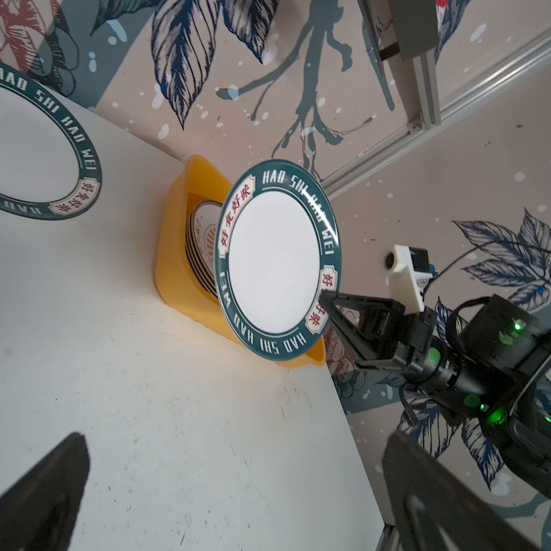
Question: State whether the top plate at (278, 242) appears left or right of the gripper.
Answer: right

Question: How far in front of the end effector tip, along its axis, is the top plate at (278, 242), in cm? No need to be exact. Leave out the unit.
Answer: 23

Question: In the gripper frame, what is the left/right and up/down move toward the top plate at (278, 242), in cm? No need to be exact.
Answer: right: 5; down: 3

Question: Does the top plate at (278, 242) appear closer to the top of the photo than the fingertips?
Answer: yes

